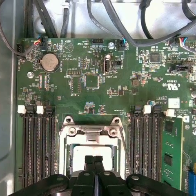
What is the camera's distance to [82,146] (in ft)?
0.587

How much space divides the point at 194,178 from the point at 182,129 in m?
0.068

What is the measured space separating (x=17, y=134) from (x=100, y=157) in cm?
10.3

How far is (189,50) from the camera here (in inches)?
7.14

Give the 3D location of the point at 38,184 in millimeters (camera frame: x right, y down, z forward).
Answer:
(-36, 52, 93)

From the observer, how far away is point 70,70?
189 mm

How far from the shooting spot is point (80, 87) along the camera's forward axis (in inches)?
7.43

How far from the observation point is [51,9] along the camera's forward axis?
206 mm

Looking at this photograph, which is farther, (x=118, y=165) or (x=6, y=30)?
(x=118, y=165)

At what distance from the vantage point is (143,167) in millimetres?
189

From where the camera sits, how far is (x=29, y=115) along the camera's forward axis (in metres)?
0.172

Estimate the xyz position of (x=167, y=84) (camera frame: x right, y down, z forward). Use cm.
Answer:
(8.0, -1.5, 19.5)

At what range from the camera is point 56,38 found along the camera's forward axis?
18.9 cm

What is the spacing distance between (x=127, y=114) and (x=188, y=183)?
106mm

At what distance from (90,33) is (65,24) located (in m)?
0.033

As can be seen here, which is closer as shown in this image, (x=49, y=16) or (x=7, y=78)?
(x=7, y=78)
